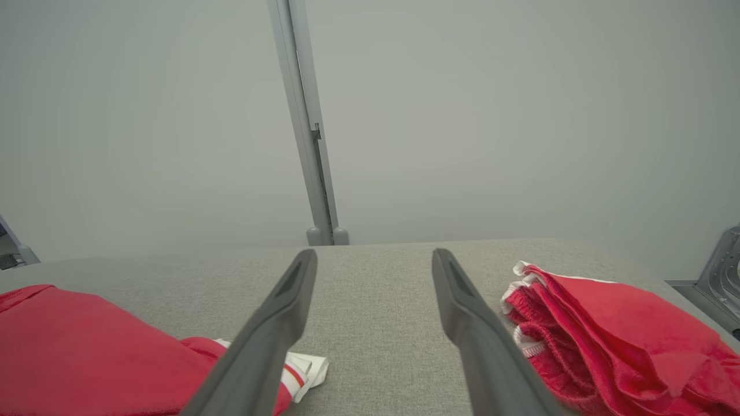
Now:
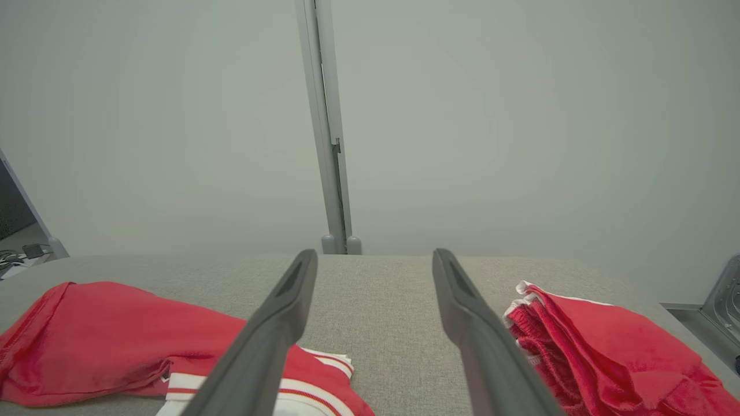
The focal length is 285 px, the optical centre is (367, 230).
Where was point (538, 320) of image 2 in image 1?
[540, 303]
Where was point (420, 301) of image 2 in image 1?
[409, 290]
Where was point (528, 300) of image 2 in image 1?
[527, 282]
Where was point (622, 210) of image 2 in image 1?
[614, 187]
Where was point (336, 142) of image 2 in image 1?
[316, 128]
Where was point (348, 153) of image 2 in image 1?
[329, 142]
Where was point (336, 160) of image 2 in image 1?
[316, 148]
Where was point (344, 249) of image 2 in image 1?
[331, 242]
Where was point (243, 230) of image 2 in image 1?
[224, 227]
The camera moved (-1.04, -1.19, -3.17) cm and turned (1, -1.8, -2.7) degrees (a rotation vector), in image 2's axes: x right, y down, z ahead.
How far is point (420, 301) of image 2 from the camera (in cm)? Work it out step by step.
Same point in image 1: (409, 290)
Lens distortion: small
Without the rotation = (409, 290) rotated by (-1, 1.8, 2.7) degrees = (415, 298)
Shift in x = 415 - 420 = -5 px, too small to triangulate
Depth ≈ 35.2 cm
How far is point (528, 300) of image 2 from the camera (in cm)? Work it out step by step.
Same point in image 1: (527, 282)
Lens distortion: small
Without the rotation = (527, 282) rotated by (-1, 1.8, 2.7) degrees = (537, 296)
Shift in x = 537 - 528 = 9 px, too small to triangulate
Depth ≈ 28.4 cm
